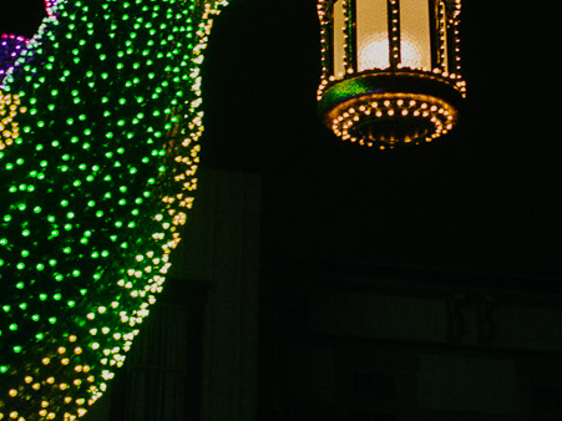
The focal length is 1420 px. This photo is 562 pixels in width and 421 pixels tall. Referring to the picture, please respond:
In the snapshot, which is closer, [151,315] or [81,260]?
[81,260]

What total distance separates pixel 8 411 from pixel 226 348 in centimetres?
752

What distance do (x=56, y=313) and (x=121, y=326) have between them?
1.28 ft

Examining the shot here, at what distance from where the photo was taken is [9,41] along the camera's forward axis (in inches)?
274

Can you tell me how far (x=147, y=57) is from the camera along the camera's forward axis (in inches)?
262

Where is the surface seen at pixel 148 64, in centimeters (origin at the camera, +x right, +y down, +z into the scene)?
(-62, -69, 665)

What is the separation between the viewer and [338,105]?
19.5ft

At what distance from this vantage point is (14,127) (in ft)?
20.9

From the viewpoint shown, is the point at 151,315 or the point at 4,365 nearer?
the point at 4,365

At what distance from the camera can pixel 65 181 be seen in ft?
20.7

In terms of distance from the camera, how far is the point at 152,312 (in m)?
13.8

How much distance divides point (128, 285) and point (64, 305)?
366 mm

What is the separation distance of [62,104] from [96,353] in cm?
114

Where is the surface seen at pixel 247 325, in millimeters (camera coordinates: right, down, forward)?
(-328, 1114, 13888)

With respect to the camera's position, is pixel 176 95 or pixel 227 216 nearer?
pixel 176 95

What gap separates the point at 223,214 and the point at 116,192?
7.64 m

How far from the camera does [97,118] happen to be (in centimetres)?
645

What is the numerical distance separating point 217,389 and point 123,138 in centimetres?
743

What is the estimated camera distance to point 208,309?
13791 millimetres

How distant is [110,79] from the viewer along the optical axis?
21.5 feet

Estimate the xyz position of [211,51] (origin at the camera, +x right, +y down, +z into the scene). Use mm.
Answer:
(-832, -1893, 16889)
